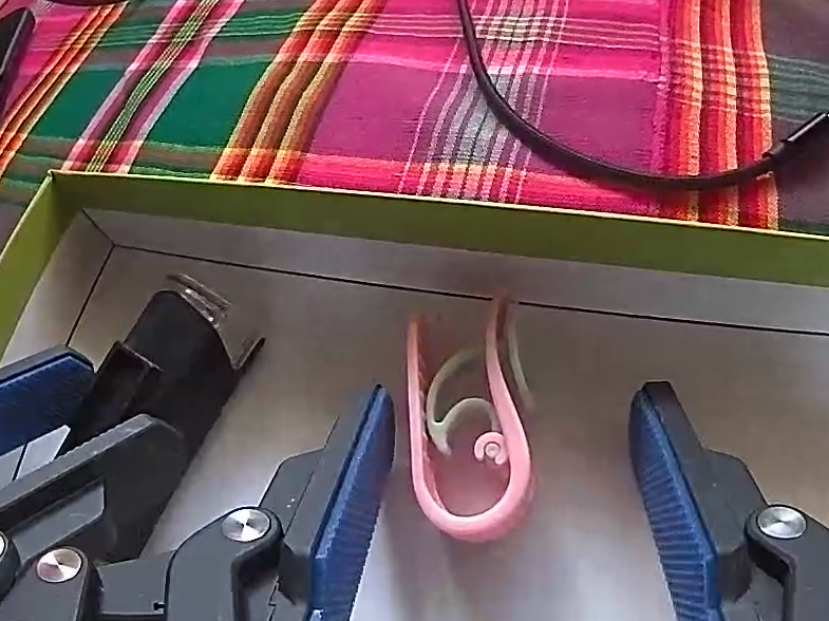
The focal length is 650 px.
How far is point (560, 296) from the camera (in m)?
0.14
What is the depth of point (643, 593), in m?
0.11
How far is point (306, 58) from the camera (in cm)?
20.4
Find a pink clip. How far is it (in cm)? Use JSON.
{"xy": [501, 464], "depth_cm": 11.1}
